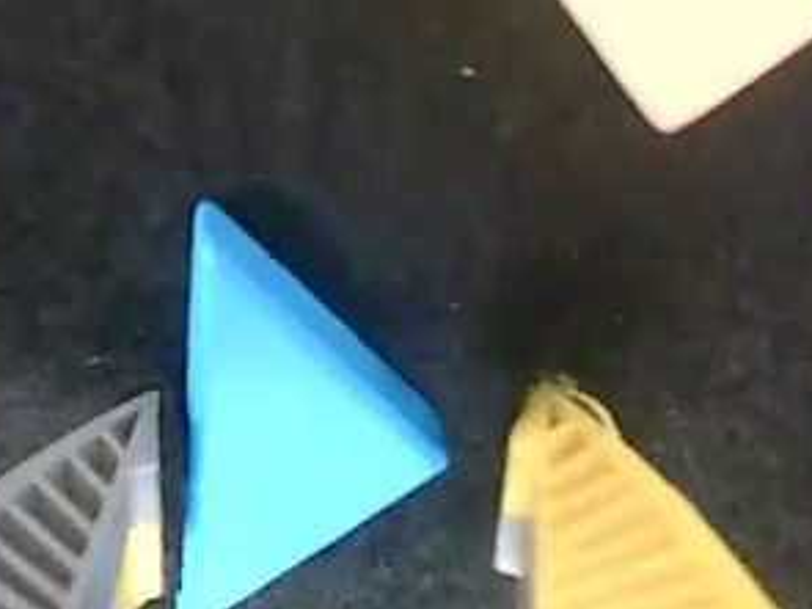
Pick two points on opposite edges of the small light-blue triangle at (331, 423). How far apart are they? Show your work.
True size ≈ 2.2 cm
Endpoints: (192, 417), (439, 429)
Apparent size = sqrt((439 - 192)^2 + (429 - 417)^2) = 247 px
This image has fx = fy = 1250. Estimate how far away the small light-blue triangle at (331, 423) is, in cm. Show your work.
Depth = focal length * true size / apparent size = 1250 * 2.2 / 247 = 11.1 cm
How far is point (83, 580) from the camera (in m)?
0.099
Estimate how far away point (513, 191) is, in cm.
11.2
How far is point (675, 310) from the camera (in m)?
0.116
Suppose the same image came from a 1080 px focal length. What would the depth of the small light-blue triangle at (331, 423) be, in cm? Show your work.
Depth = focal length * true size / apparent size = 1080 * 2.2 / 247 = 9.6 cm
